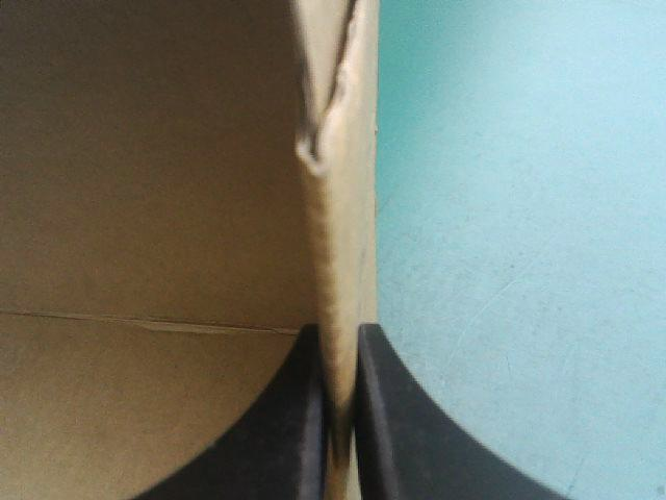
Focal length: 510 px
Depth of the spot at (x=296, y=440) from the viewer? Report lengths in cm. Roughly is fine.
7
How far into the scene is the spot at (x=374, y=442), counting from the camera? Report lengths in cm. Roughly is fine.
7
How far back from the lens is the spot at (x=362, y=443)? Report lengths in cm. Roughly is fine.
9
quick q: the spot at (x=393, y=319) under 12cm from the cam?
no
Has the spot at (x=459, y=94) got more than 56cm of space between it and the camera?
no
